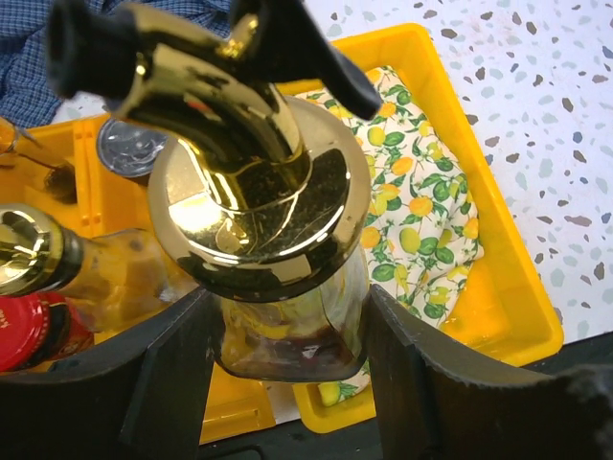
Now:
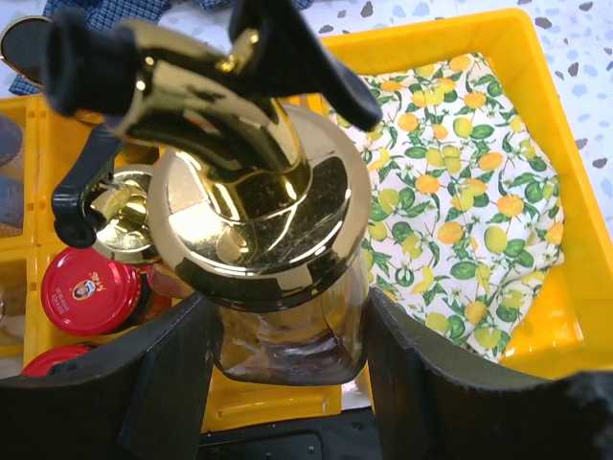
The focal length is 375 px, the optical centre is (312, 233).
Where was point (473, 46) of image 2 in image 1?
[382, 60]
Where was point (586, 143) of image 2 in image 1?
[498, 140]
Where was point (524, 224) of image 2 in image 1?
[434, 223]
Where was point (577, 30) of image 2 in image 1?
[480, 37]
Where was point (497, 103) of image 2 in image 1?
[406, 111]
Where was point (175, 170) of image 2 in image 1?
moved
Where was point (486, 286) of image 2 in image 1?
[404, 285]
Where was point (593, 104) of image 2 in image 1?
[501, 104]
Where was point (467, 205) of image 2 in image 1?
[382, 210]
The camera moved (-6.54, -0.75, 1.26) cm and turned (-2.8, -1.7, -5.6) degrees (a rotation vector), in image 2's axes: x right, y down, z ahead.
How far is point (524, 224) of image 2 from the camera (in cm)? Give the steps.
In image 1: (434, 223)
Lens distortion: small
Without the rotation = (434, 223) rotated by (2.8, 1.7, 5.6) degrees = (448, 217)
Parallax in x = 448 - 524 = -76 px
Pixels from centre = 448 - 312 = 136 px
Depth = (focal length × move right - pixels from centre × move ahead) / parallax = (375 × (-6.54) - 136 × 1.26) / (-76) = (-2452.5 - 171.36) / (-76) = -2623.86 / (-76) = 34.5 cm
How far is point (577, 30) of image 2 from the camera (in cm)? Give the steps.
In image 1: (480, 37)
Lens distortion: small
Without the rotation = (480, 37) rotated by (2.8, 1.7, 5.6) degrees = (518, 29)
Parallax in x = 518 - 577 = -59 px
Pixels from centre = 518 - 312 = 206 px
Depth = (focal length × move right - pixels from centre × move ahead) / parallax = (375 × (-6.54) - 206 × 1.26) / (-59) = (-2452.5 - 259.56) / (-59) = -2712.06 / (-59) = 46.0 cm
